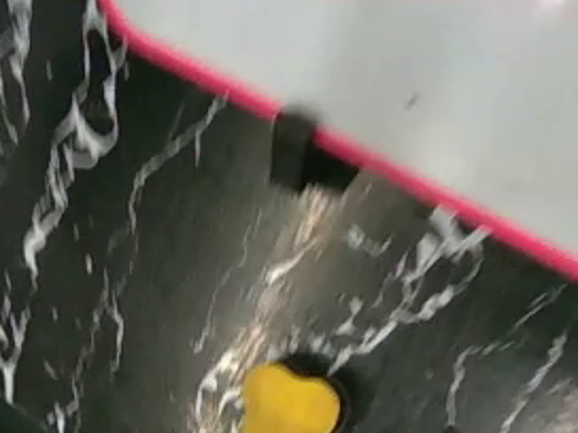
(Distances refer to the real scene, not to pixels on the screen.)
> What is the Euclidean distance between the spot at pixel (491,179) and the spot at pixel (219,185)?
Approximately 4.6 in.
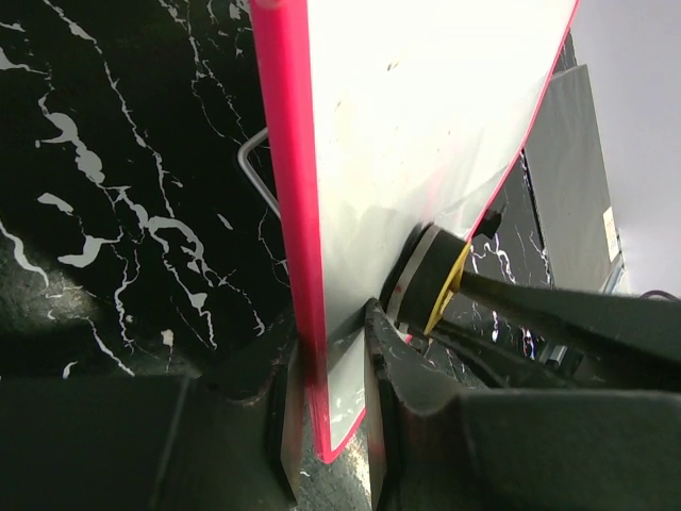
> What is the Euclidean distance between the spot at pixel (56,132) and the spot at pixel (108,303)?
Approximately 2.7 in.
